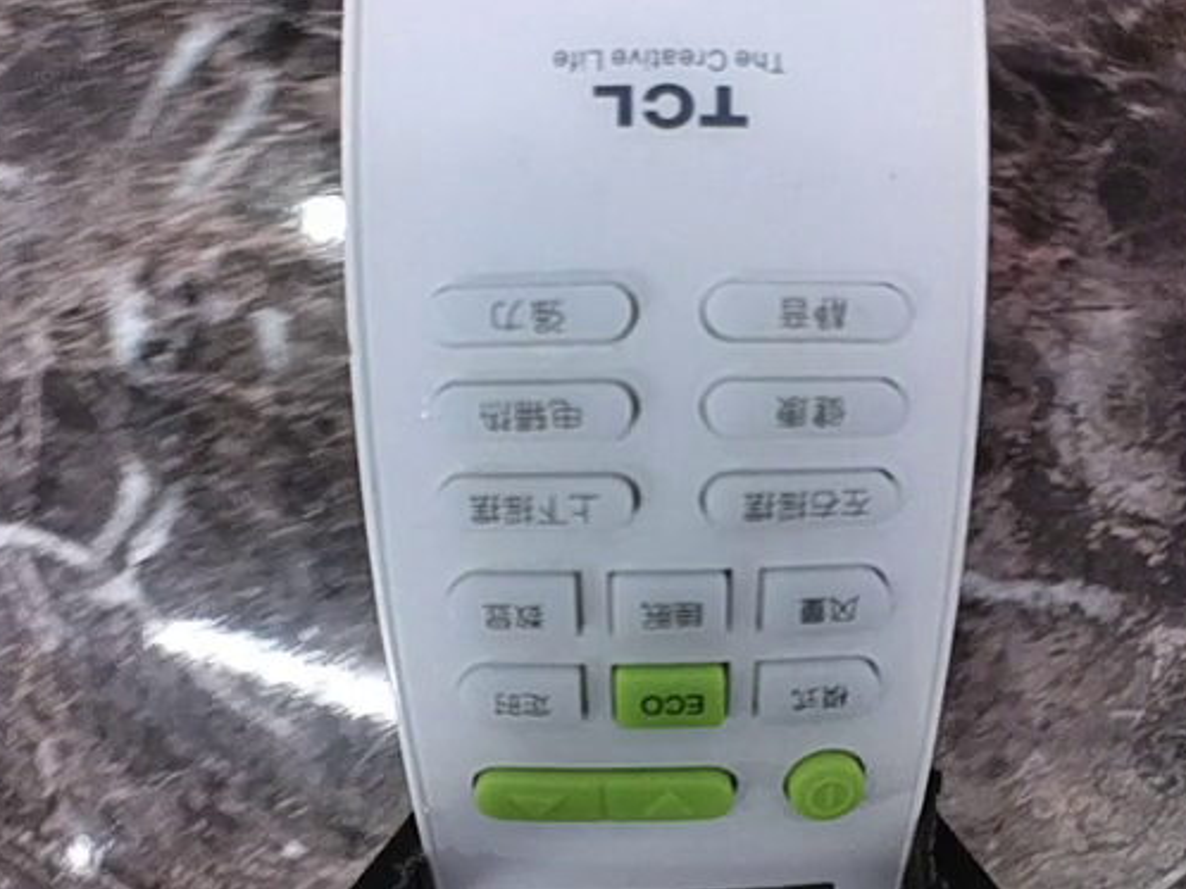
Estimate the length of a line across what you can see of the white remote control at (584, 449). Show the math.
Real span: about 5.4 cm
Edge pixels: (360, 449), (972, 449)
Span in pixels = 972 - 360 = 612 px
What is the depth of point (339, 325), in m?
0.109
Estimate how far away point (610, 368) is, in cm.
6.6
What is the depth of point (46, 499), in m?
0.123
